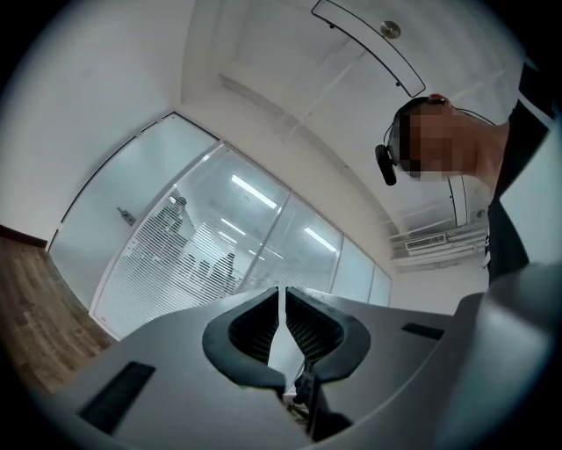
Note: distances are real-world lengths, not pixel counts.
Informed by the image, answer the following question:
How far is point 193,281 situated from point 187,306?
8.02 inches

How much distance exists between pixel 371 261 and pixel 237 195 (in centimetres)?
236.0

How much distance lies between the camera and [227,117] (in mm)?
1423

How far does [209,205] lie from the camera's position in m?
1.100

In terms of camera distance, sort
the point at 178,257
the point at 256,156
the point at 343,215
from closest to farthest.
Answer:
1. the point at 178,257
2. the point at 256,156
3. the point at 343,215

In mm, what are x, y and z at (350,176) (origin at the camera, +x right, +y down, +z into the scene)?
(1225, -812, 2032)

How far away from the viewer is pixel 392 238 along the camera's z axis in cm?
251.5

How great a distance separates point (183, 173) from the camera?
1.041 m

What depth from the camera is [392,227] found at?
2.408 m

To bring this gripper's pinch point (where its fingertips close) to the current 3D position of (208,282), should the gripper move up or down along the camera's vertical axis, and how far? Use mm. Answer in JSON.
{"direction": "down", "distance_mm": 413}

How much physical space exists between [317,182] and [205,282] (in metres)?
1.794

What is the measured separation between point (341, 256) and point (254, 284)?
3.950 ft

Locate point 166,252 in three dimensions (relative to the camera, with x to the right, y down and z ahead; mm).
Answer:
(-876, 226, 842)

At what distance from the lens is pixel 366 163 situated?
5.501 feet

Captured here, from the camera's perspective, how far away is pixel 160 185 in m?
0.922

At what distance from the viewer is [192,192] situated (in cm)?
105.4

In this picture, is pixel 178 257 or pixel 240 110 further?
pixel 240 110

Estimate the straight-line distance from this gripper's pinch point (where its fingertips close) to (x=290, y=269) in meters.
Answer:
1.241

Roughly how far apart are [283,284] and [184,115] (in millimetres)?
2241

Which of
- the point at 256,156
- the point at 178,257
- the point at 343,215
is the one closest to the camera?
the point at 178,257

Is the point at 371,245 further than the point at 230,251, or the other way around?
the point at 371,245

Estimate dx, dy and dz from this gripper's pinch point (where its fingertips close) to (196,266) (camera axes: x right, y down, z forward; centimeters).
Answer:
(-65.9, 28.6, 81.4)

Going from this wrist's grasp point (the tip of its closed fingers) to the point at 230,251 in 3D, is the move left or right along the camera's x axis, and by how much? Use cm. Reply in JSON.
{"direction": "left", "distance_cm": 42.0}

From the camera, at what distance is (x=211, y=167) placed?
119.4cm

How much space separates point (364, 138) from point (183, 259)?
2439 mm

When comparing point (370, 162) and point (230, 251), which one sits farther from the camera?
point (370, 162)

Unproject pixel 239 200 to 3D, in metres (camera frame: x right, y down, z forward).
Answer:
(-0.382, -0.222, 1.241)
